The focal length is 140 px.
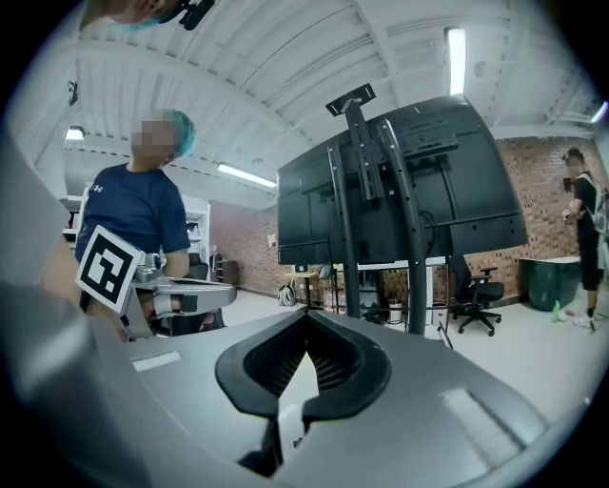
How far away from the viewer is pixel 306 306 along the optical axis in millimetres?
2650

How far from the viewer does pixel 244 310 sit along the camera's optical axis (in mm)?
2629

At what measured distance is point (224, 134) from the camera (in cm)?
164.5

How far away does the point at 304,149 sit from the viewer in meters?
2.06

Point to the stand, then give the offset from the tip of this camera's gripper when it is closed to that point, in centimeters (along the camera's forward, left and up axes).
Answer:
(413, 220), offset (23.3, -29.4, 11.1)

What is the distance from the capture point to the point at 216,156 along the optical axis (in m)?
2.07

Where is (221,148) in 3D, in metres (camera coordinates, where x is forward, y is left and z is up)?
(1.892, 1.419, 1.531)

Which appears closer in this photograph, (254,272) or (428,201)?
(428,201)

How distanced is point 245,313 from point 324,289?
1642 mm

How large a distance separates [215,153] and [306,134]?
1.58 meters

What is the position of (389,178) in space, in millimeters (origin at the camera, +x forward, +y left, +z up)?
(462, -298, 232)

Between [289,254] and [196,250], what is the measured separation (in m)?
2.38

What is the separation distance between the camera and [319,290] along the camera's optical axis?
2.69 metres

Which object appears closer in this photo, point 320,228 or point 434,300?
point 320,228

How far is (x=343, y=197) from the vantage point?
0.48 m

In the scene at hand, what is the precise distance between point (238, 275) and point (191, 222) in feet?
9.13

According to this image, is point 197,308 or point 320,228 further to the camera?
point 320,228

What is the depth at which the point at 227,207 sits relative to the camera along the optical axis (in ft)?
16.26
